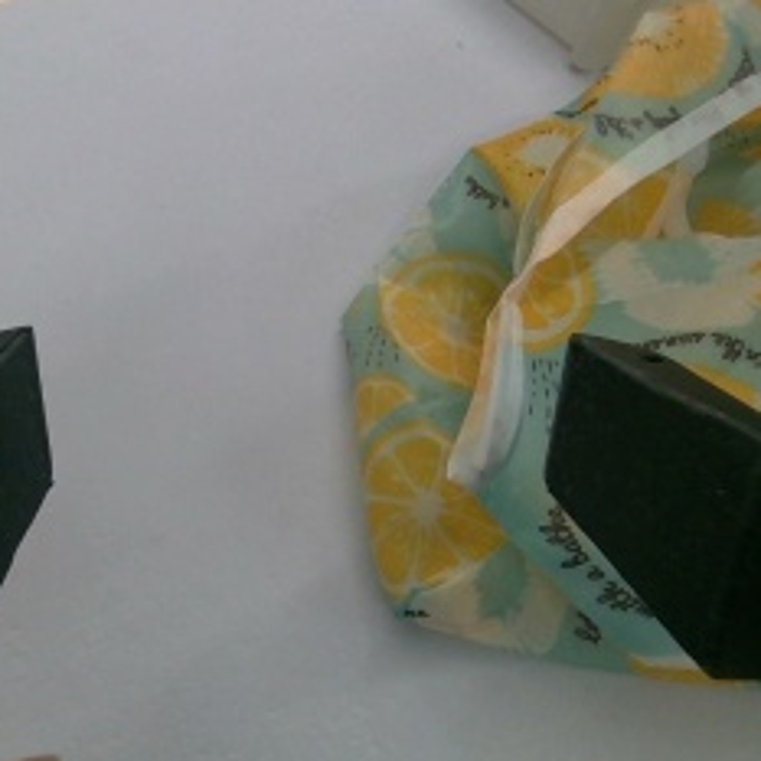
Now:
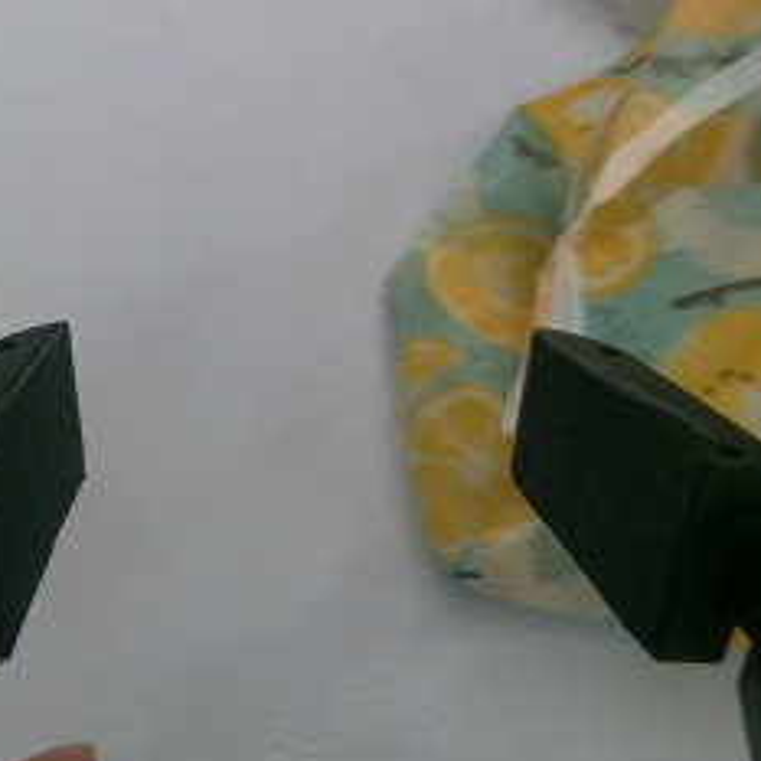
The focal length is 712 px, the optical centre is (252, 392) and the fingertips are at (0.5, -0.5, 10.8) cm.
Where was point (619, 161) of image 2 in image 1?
[563, 217]
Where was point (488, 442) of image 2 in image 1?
[437, 482]
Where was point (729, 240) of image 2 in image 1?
[663, 293]
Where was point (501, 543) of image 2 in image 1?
[448, 584]
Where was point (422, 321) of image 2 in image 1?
[377, 359]
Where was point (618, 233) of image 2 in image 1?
[561, 285]
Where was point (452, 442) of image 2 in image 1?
[403, 481]
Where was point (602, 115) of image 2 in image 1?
[551, 160]
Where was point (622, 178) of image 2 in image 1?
[565, 233]
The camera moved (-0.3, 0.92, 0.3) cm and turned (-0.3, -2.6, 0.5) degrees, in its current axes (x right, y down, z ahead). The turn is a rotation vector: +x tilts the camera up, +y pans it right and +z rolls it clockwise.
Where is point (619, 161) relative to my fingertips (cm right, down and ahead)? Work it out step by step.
Same point in image 1: (563, 217)
Lens distortion: small
With the camera's turn undone = (563, 217) rotated by (0.3, 2.6, -0.5) degrees = (601, 206)
Disparity in y = 206 - 161 = 45 px
Pixels from centre = 206 - 392 = -186 px
Depth = (focal length · move down - pixels from centre · move ahead) / disparity = (712 · 0.92 - (-186) · 0.3) / 45 = (655.04 - (-55.8)) / 45 = 710.84 / 45 = 15.8 cm
Right of the camera = (x - centre x) · depth / focal length = (619 - 252) · 15.8 / 712 = 8.1 cm
Down from the camera = (y - centre y) · depth / focal length = (161 - 392) · 15.8 / 712 = -5.1 cm
From the fingertips = (right, down, depth) - fingertips = (8.1, -5.1, 15.8) - (0.5, -0.5, 10.8) = (7.6, -4.6, 5.0) cm
Between the fingers? no
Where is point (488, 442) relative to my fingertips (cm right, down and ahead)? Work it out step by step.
Same point in image 1: (437, 482)
Lens distortion: small
With the camera's turn undone = (437, 482) rotated by (0.3, 2.6, -0.5) degrees = (473, 478)
Disparity in y = 478 - 442 = 36 px
Pixels from centre = 478 - 392 = 86 px
Depth = (focal length · move down - pixels from centre · move ahead) / disparity = (712 · 0.92 - 86 · 0.3) / 36 = (655.04 - 25.8) / 36 = 629.24 / 36 = 17.5 cm
Right of the camera = (x - centre x) · depth / focal length = (488 - 252) · 17.5 / 712 = 5.8 cm
Down from the camera = (y - centre y) · depth / focal length = (442 - 392) · 17.5 / 712 = 1.2 cm
From the fingertips = (right, down, depth) - fingertips = (5.8, 1.2, 17.5) - (0.5, -0.5, 10.8) = (5.3, 1.7, 6.7) cm
Between the fingers? no
